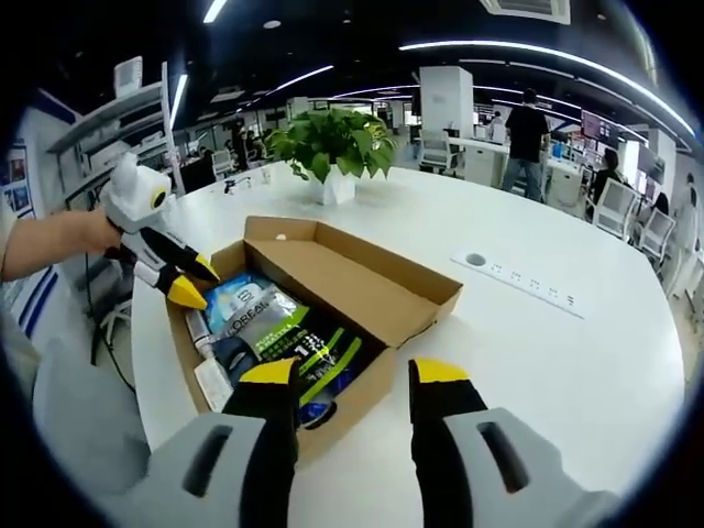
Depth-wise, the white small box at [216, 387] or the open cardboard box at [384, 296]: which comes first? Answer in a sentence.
The closer one is the white small box.
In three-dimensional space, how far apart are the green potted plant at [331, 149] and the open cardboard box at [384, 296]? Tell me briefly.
Around 17.5 inches, point to point.
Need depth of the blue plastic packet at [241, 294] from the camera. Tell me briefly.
Maybe 12.4 inches.
